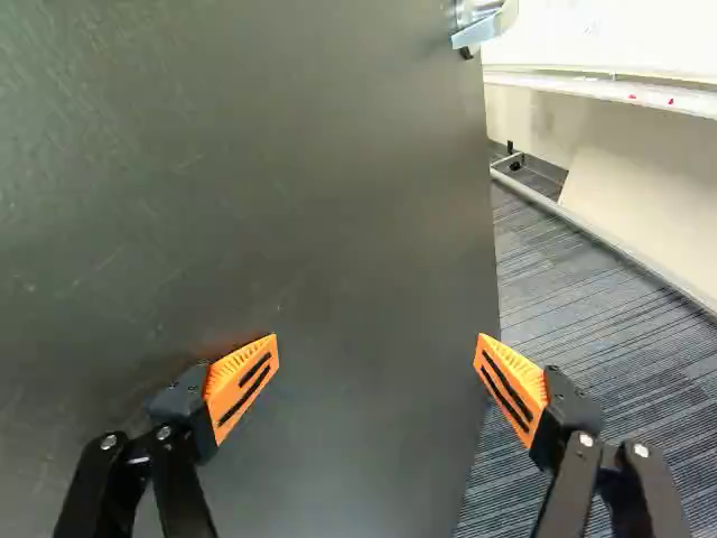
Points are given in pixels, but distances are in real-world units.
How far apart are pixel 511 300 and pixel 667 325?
1.617ft

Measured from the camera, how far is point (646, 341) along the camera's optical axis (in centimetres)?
88.3

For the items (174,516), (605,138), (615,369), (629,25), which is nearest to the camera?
(174,516)

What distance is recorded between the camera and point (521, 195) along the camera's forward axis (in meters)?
1.655

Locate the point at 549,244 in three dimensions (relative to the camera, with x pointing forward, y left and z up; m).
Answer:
(1.313, -0.894, 0.176)

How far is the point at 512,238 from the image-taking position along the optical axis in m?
1.433

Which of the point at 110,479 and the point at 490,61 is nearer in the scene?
the point at 110,479

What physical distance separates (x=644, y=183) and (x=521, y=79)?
0.642 meters

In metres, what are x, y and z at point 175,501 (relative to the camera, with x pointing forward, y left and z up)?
(0.082, 0.061, -0.070)

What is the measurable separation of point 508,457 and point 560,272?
810 millimetres

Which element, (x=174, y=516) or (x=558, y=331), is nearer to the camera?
(x=174, y=516)

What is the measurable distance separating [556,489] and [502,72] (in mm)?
1699

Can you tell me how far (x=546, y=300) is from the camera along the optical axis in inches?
43.86

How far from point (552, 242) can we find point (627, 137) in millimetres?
491

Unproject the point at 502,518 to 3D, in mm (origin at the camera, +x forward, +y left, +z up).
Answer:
(714, -367, -650)

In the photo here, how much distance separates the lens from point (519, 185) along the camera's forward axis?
1552 mm

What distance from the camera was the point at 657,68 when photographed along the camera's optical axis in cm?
64.8

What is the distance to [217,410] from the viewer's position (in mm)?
125

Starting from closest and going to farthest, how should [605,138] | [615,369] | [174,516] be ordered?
[174,516], [615,369], [605,138]

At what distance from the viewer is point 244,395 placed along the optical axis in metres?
0.153

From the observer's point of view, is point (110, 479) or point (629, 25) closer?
point (110, 479)

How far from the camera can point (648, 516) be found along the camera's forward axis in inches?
2.95

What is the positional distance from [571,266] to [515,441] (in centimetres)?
80.7
